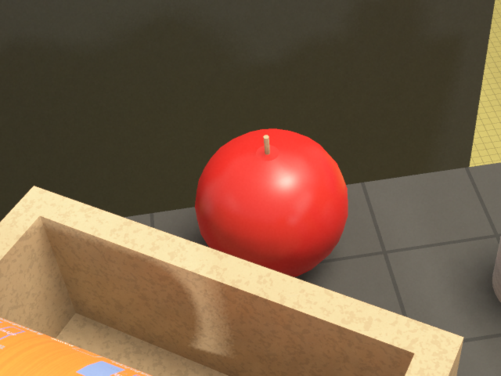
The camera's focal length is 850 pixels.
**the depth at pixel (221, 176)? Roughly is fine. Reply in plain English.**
Estimated at 40cm.

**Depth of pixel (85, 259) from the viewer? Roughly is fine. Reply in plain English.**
Roughly 38cm from the viewpoint.

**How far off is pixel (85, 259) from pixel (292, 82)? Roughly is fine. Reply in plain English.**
Estimated: 46cm.

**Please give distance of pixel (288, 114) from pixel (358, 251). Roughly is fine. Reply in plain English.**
~41cm

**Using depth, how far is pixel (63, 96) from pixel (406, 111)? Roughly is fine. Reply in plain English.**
Straight line: 34cm.

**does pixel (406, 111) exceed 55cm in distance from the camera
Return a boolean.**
true

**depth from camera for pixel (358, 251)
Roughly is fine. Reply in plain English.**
Approximately 44cm.

